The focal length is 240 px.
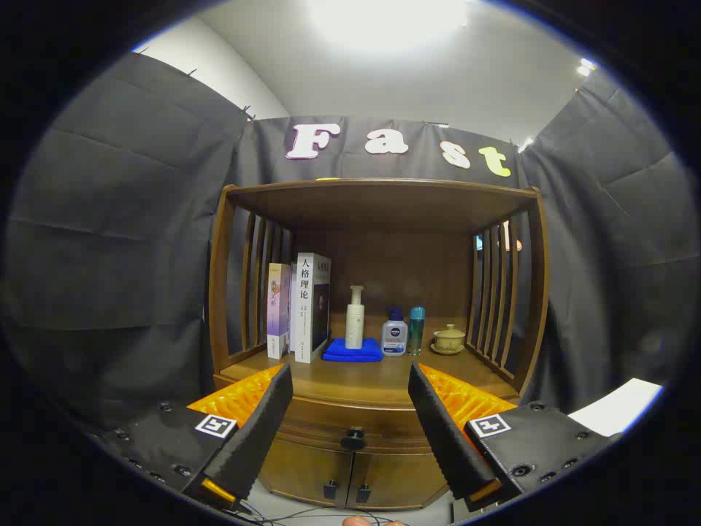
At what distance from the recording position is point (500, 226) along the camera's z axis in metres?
0.45

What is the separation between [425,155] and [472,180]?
326 mm

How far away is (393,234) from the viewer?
0.70m

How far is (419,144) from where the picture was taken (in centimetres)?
127.8

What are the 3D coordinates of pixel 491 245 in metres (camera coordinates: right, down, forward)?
(0.339, -0.053, 0.505)

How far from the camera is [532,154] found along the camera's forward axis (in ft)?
3.63

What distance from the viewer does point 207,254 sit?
0.92 meters

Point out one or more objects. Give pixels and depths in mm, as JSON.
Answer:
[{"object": "shut drawer", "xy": [353, 424], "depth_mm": 295}, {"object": "lidded cup", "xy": [449, 339], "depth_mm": 530}, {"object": "countertop", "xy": [357, 376], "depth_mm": 417}, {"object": "wooden cabinet", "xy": [379, 307], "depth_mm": 676}]

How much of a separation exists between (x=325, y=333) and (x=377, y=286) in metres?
0.21

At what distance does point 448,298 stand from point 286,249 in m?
0.51

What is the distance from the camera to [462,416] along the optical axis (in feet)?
0.24

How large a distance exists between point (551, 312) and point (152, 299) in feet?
5.43

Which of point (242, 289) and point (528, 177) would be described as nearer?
point (242, 289)

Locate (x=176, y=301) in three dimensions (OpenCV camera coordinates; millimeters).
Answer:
(-705, 167, 767)

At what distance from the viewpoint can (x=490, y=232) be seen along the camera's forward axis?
0.52 meters

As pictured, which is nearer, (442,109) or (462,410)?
(462,410)

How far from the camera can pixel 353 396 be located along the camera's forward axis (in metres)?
0.33

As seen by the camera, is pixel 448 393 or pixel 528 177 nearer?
pixel 448 393
